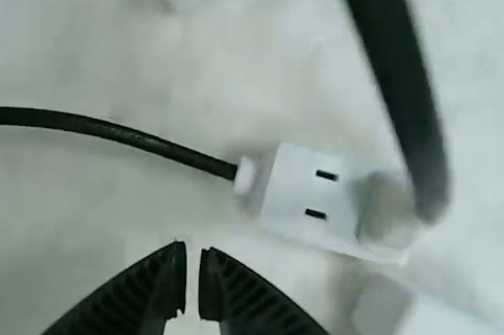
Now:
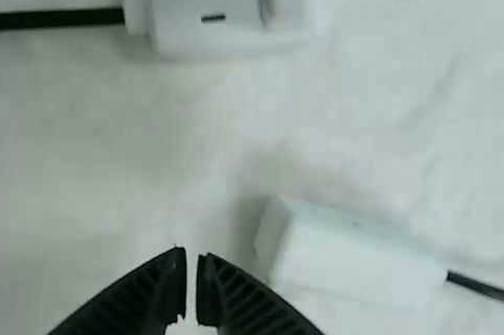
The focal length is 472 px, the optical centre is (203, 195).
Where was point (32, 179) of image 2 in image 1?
[142, 228]
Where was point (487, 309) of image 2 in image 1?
out of view
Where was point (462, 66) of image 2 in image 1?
out of view
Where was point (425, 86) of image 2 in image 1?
out of view
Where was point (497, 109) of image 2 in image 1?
out of view
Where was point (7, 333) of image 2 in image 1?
out of view
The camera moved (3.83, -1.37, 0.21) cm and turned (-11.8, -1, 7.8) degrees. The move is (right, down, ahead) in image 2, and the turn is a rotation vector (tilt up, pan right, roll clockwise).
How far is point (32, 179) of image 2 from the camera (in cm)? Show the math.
In image 1: (142, 228)
Lens distortion: small
Corrected for the turn = (142, 228) rotated by (11.8, 1, -7.8) degrees = (148, 138)
Parallax in x = 148 − 32 = 116 px
Pixels from centre = 148 − 203 = -55 px
Depth = (focal length × move right − pixels from centre × move ahead) / parallax = (472 × 3.83 − (-55) × 0.21) / 116 = (1807.76 − (-11.55)) / 116 = 1819.31 / 116 = 15.7 cm
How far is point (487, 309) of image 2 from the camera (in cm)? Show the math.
In image 1: out of view, so can't triangulate
Estimated depth ≈ 16.8 cm
